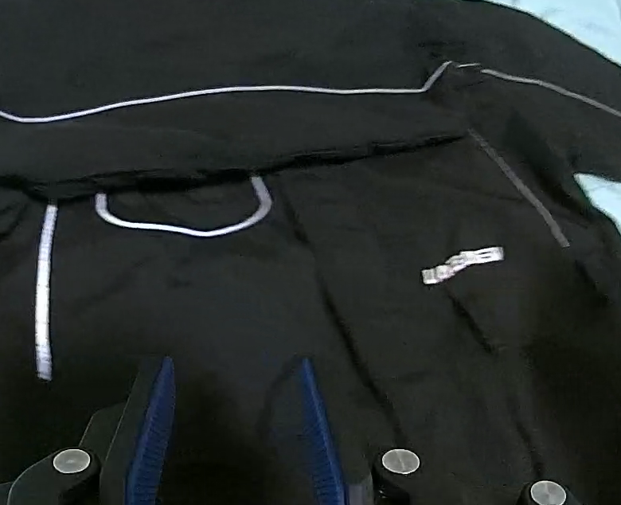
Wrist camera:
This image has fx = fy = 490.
pixel (x=276, y=121) distance from viewpoint (inches): 12.7
farther from viewpoint pixel (x=477, y=166) vs pixel (x=223, y=421): pixel (x=477, y=166)
depth separation pixel (x=341, y=417) to pixel (x=376, y=173) (inches): 9.2
pixel (x=149, y=80) vs pixel (x=503, y=90) farther: pixel (x=503, y=90)
